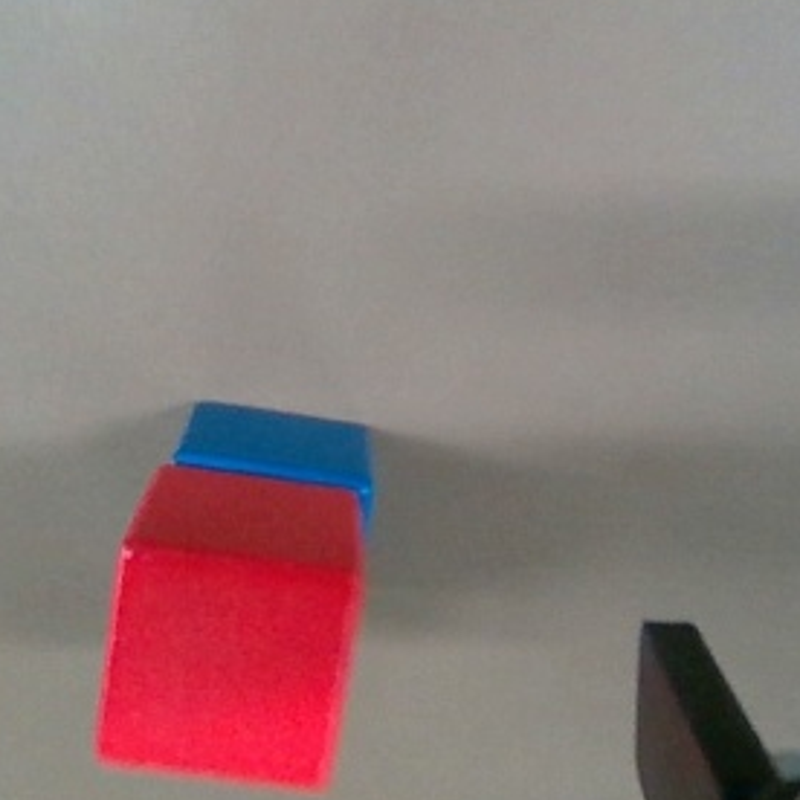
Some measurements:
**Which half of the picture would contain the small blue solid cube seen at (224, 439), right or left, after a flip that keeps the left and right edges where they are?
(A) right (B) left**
(B) left

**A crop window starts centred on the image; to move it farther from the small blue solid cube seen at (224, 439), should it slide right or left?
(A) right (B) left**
(A) right

